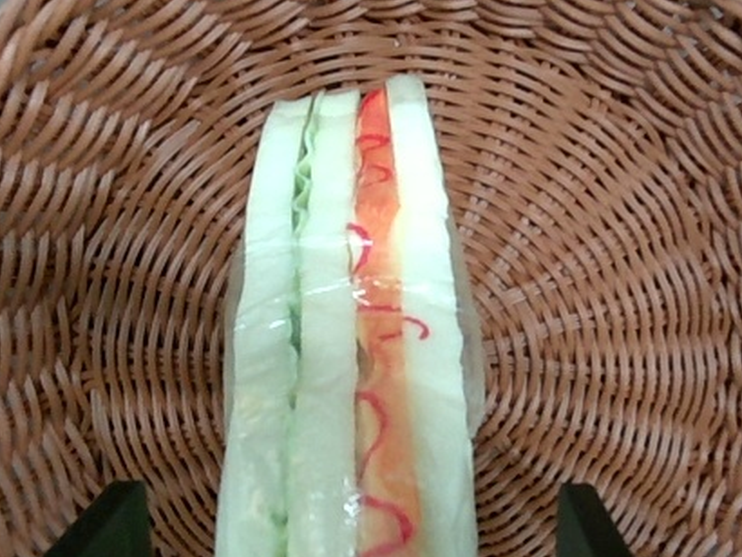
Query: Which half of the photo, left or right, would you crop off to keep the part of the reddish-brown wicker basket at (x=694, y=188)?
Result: left
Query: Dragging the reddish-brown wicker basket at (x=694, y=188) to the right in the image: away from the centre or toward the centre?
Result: away from the centre
